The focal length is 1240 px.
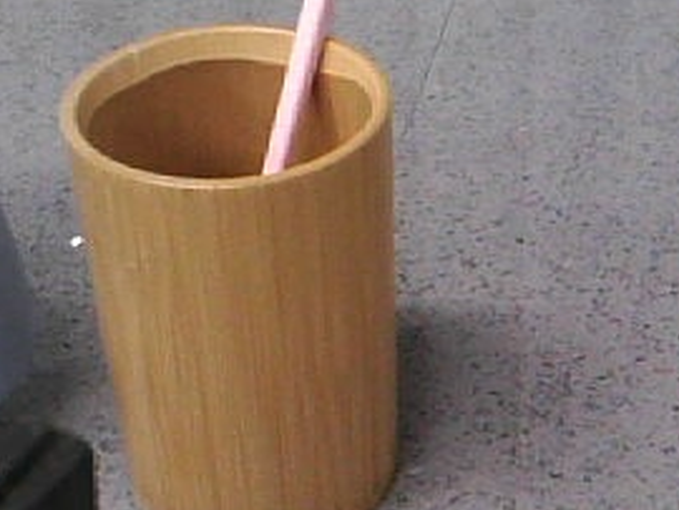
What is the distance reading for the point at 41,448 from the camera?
110mm

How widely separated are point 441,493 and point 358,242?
0.102 meters

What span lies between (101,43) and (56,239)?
6.28 inches

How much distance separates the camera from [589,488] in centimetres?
37.5

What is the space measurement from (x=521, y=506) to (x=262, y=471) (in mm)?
83

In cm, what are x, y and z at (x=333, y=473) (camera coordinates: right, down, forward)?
(-0.1, 6.0, 34.9)

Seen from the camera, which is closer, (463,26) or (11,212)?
(11,212)

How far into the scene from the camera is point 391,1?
2.106 ft

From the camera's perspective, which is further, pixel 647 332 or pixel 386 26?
pixel 386 26

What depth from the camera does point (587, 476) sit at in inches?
14.92

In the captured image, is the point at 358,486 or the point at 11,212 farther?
the point at 11,212

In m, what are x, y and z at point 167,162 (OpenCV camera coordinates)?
(-0.048, -0.026, 0.355)

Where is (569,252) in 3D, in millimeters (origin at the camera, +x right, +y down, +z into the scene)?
(88, -1, 467)

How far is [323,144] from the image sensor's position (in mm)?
346

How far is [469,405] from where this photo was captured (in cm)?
40.6

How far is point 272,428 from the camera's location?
1.085 ft

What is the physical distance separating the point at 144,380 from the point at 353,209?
0.073 m

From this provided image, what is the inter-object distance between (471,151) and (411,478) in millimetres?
185

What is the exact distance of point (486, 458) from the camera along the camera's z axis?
0.388m

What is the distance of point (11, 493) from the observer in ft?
0.339

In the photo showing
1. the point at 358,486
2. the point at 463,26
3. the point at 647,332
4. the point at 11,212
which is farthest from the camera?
the point at 463,26

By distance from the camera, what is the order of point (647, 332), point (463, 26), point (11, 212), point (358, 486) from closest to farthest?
point (358, 486)
point (647, 332)
point (11, 212)
point (463, 26)

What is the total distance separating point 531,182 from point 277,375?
215mm
